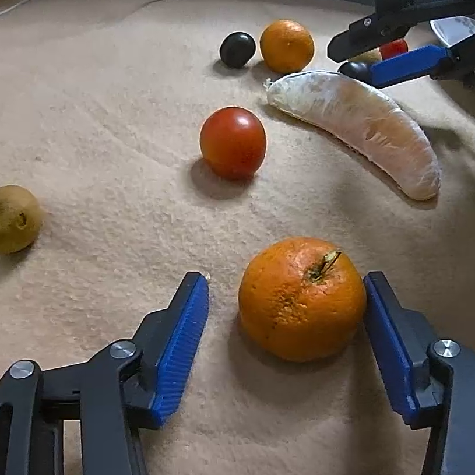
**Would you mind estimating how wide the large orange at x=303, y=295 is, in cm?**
3.8 centimetres

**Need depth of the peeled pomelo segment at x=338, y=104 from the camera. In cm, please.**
19.1 centimetres

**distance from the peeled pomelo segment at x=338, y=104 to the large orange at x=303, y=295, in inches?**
4.8 inches

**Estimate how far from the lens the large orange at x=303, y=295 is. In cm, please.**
9.8 centimetres

